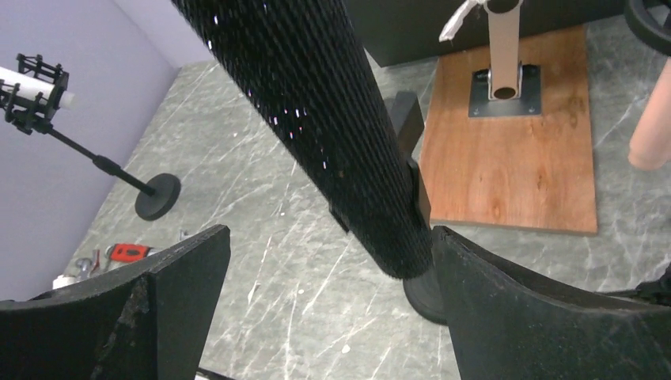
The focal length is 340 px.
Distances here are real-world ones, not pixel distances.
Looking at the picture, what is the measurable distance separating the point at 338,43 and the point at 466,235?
0.401 m

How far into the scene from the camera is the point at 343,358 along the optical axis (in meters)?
0.437

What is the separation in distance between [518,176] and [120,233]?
0.768m

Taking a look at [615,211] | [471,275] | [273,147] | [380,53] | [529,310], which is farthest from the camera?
[273,147]

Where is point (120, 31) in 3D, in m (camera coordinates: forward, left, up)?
(0.880, 0.573, 0.407)

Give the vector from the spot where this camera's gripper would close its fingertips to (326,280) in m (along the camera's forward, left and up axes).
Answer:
(0.350, 0.017, -0.115)

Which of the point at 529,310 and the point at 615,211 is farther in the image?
the point at 615,211

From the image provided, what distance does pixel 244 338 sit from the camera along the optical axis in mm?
502

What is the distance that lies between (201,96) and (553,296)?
36.84 inches

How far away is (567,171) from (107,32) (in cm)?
103.6

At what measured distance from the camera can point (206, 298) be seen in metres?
0.124

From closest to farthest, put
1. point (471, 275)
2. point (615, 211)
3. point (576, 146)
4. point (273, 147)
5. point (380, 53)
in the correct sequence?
point (471, 275) → point (615, 211) → point (576, 146) → point (380, 53) → point (273, 147)

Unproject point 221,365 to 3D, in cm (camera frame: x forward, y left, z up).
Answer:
(49.6, 17.4, -25.7)

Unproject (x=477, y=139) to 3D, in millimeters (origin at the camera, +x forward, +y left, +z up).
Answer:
(503, -200, 72)

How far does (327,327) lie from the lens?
18.31 inches

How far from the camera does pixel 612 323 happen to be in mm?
48

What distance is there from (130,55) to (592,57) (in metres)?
1.032

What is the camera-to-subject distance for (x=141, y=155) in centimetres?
84.3

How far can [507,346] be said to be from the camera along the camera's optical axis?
7.9 centimetres

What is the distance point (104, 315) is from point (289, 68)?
7.8 cm

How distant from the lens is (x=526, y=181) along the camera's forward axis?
17.62 inches

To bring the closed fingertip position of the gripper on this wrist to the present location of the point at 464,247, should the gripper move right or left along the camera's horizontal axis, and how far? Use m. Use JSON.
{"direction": "right", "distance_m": 0.046}

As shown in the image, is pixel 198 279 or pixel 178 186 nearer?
pixel 198 279

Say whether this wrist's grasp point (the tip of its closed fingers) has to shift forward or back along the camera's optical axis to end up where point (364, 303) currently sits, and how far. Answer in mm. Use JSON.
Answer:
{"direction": "forward", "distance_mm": 313}

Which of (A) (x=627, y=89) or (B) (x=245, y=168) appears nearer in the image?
(A) (x=627, y=89)

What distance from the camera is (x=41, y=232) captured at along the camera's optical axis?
0.734 m

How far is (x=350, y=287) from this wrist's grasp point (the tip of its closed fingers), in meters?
0.352
